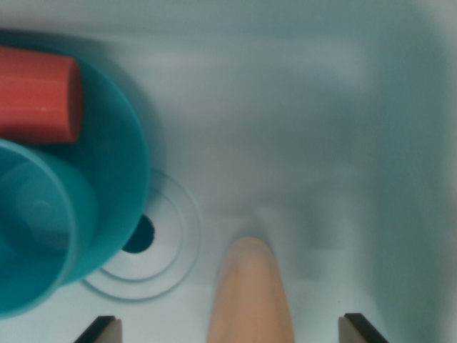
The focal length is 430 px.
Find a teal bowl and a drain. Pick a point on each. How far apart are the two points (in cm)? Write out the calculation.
Teal bowl: pixel (118, 164), depth ≈ 17.3 cm
Drain: pixel (143, 236), depth ≈ 18.6 cm
Offset across the image ≈ 3.1 cm
Depth offset = 18.6 - 17.3 = 1.3 cm
Straight-line distance = sqrt(offset across the image^2 + depth offset^2) = sqrt(3.1^2 + 1.3^2) = 3.4 cm
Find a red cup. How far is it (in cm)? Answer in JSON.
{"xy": [37, 96], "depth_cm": 14.5}
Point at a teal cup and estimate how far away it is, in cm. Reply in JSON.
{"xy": [32, 229], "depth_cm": 18.1}
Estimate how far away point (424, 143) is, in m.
0.134
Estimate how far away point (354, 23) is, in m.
0.145
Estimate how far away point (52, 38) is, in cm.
16.8
